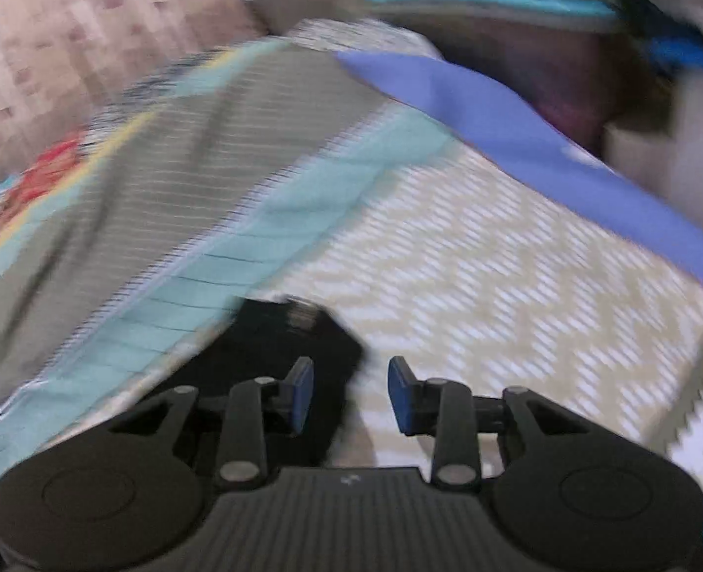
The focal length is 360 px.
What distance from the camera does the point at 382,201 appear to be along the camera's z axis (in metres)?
0.341

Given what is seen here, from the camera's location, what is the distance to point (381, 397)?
223 millimetres

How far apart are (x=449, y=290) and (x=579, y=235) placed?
0.112 metres

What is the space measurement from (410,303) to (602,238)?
0.158 m

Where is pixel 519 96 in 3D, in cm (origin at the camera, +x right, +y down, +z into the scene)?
(20.6, -22.9, 37.4)

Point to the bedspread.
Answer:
(454, 267)

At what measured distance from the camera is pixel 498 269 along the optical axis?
0.821 ft

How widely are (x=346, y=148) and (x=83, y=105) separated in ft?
3.014

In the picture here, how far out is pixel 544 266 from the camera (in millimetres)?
237

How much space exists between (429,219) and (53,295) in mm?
460

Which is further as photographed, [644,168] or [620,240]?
[644,168]

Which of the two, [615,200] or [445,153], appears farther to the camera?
[445,153]

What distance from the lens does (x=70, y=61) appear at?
64.5 cm

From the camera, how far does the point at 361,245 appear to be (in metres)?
0.317

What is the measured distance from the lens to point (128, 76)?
79.3 cm

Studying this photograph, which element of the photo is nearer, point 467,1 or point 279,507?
point 279,507

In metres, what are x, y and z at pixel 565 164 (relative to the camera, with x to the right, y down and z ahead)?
(0.204, -0.115, 0.296)

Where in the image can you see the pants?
(287, 341)

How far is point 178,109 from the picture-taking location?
1.471 feet
